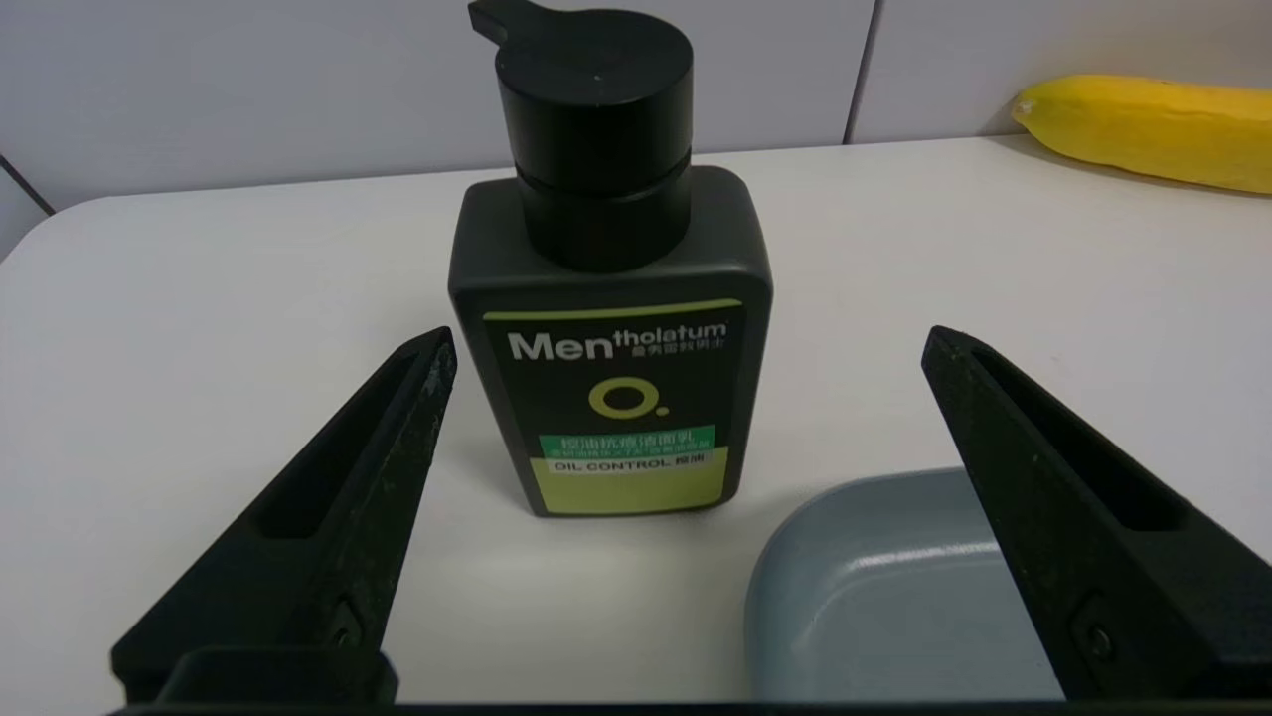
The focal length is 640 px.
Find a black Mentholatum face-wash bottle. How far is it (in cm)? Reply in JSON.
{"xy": [611, 281], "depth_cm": 11.9}
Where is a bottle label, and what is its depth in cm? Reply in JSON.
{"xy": [620, 374], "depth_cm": 13.7}
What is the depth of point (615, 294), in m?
0.120
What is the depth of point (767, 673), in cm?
15.3
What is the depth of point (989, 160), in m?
0.308
